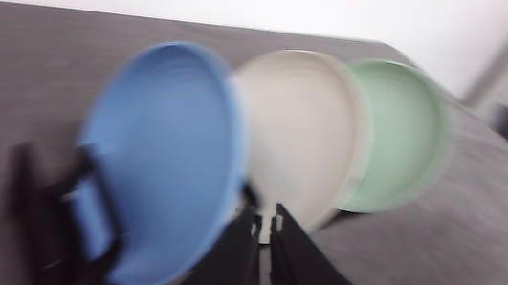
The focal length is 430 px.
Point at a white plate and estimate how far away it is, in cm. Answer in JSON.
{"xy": [304, 104], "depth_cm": 47.0}
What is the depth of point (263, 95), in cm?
49.7
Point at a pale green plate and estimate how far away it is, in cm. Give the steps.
Location: (408, 107)
Edges: (391, 207), (403, 64)
Size in pixels = sqrt((403 - 391)^2 + (207 - 64)^2) = 144 px
Physical size: about 18.4 cm
Distance from the camera = focal length * physical size / size in pixels = 430 * 18.4 / 144 = 54.9 cm
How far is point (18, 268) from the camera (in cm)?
35.5
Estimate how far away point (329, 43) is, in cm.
105.9
